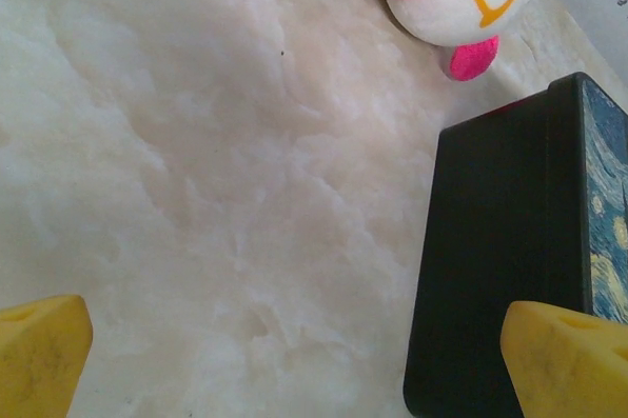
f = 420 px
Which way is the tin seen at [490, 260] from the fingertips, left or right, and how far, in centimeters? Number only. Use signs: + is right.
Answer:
9.3
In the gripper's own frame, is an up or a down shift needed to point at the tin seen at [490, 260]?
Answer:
down
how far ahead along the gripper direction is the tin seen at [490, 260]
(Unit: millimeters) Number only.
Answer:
90
